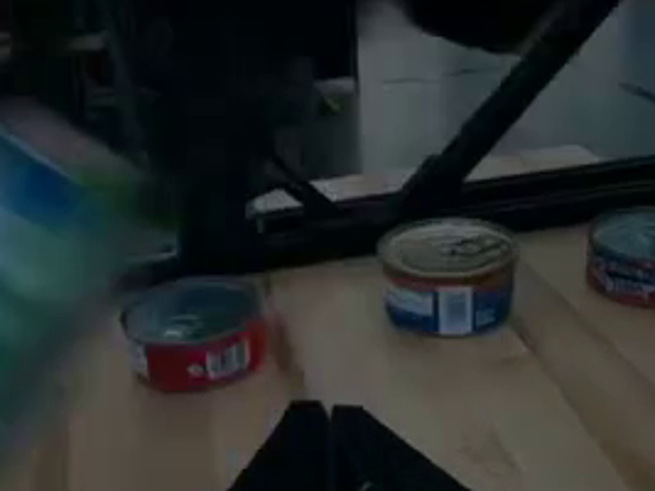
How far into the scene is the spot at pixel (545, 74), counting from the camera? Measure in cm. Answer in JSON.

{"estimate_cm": 57.5}

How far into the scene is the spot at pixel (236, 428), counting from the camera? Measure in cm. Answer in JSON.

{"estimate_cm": 40.8}

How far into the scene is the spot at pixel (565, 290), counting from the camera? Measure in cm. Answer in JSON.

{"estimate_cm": 52.4}

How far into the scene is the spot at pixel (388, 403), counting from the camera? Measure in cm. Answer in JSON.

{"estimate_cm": 42.1}

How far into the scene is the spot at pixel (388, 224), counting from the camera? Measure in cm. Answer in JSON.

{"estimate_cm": 59.9}

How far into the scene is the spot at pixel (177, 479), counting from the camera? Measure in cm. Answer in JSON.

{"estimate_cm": 37.2}

